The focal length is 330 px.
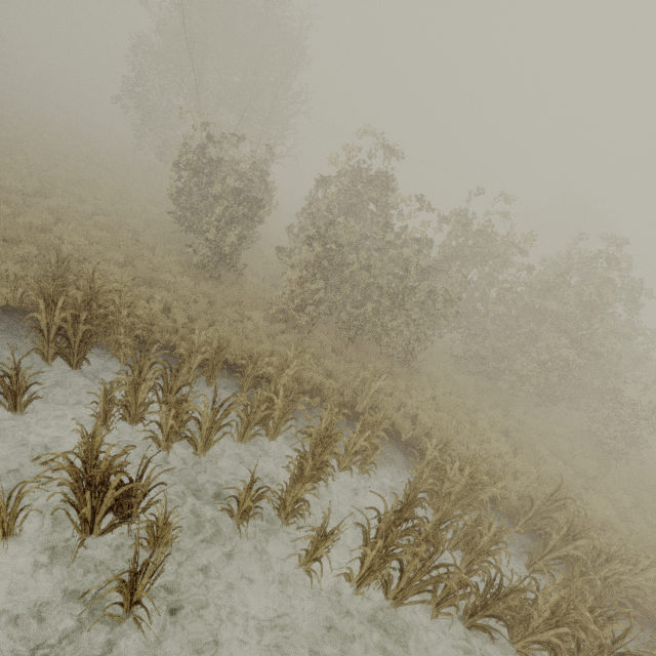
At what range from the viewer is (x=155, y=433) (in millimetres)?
5758

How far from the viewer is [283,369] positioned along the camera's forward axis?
7.16 metres

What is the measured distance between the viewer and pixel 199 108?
50.2 feet

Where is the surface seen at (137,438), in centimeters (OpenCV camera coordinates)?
(-356, 207, 615)

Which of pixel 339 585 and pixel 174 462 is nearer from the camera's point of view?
pixel 339 585

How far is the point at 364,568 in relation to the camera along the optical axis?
4984 mm

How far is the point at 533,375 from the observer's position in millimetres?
12656

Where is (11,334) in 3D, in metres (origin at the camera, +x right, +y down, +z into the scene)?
(-6.64, 0.14, 6.89)

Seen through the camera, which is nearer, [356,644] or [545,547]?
[356,644]

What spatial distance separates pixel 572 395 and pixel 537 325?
3636mm

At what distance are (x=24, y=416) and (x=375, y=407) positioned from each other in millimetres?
7914

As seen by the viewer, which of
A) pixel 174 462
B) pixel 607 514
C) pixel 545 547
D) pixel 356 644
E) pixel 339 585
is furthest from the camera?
pixel 607 514

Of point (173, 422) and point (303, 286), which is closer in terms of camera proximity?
point (173, 422)

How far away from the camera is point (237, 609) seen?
4.65 meters

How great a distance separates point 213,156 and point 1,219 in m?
10.3

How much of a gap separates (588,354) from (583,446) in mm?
3773

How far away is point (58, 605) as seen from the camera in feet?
13.2

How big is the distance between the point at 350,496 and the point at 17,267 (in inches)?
374

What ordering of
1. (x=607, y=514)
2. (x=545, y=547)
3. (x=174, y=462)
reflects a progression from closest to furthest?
(x=174, y=462), (x=545, y=547), (x=607, y=514)

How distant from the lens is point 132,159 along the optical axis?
2717 cm

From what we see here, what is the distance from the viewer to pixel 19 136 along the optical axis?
1822cm

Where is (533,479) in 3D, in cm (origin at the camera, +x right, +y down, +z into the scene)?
(581, 427, 927)

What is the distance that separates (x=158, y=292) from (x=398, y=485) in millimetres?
8396
